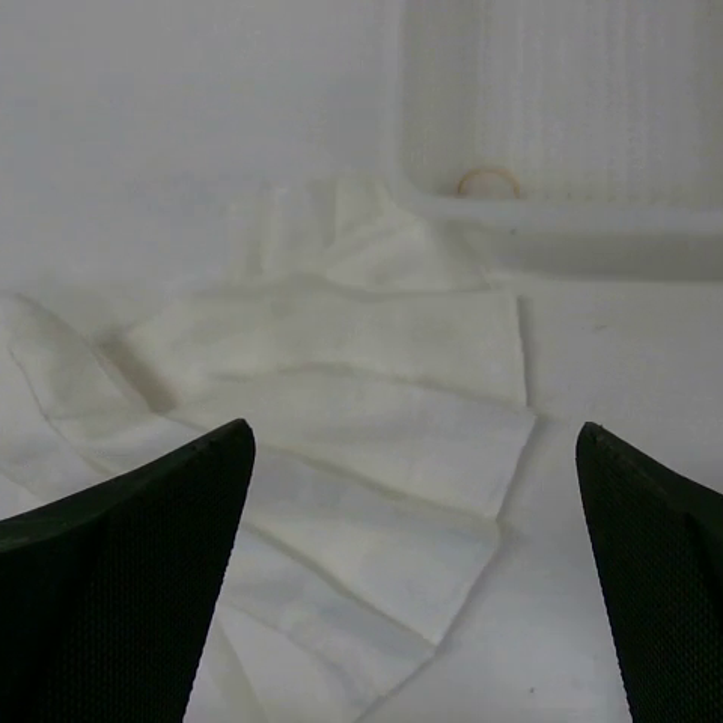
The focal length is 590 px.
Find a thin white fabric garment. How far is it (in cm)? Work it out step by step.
Position in the image: (341, 229)
Opposite edges: (233, 225), (465, 241)
Apparent size = √((465 - 233)² + (241 - 225)²) = 233 px
Actual size ≈ 17.3 cm
Depth = focal length × actual size / apparent size = 590 × 17.3 / 233 = 43.8 cm
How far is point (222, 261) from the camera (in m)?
0.437
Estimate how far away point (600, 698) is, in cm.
38.6
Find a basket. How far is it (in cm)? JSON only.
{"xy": [639, 116], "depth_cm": 44.5}
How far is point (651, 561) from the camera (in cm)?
9.7
